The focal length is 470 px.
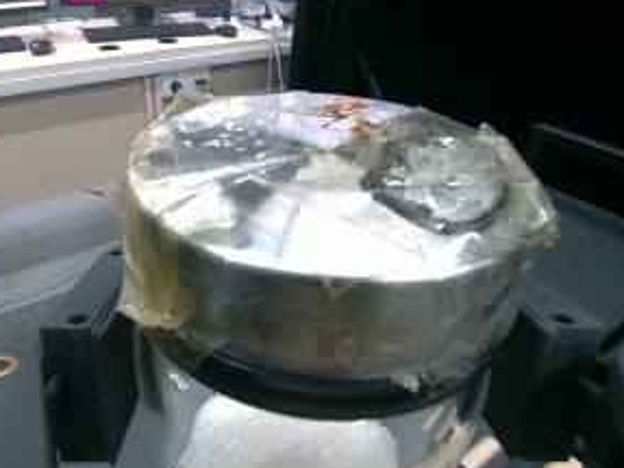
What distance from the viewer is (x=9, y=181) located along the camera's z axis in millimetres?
1325

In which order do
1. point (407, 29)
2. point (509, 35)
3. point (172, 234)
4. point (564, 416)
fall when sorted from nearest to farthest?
point (172, 234) → point (564, 416) → point (509, 35) → point (407, 29)

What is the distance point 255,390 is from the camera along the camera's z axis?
0.199 ft

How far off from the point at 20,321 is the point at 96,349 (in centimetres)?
163.7

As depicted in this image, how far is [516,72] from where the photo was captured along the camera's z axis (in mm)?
1121

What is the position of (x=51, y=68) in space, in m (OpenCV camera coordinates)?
(-0.741, -0.471, 1.263)

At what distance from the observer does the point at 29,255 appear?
169.0cm

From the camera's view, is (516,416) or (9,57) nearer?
(516,416)

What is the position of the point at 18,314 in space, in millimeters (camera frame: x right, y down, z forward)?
(-956, 263, 1434)

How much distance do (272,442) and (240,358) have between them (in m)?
0.015

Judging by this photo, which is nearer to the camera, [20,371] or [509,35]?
[20,371]

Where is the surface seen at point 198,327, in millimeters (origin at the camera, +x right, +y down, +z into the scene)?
(-15, 12, 60)

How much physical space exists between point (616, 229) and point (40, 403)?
1.293 feet

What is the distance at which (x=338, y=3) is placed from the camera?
1.218 metres

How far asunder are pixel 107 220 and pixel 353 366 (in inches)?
82.29

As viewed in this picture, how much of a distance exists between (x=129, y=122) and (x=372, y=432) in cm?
159.1

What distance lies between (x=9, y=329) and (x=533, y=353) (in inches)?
65.07

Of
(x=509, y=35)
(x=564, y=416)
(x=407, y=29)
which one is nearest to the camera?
(x=564, y=416)

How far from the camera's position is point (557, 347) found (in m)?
0.079

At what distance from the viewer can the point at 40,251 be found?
1.714m

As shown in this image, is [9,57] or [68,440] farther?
[9,57]

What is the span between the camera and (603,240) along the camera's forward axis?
34.9 cm

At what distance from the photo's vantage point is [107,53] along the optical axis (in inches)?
54.46
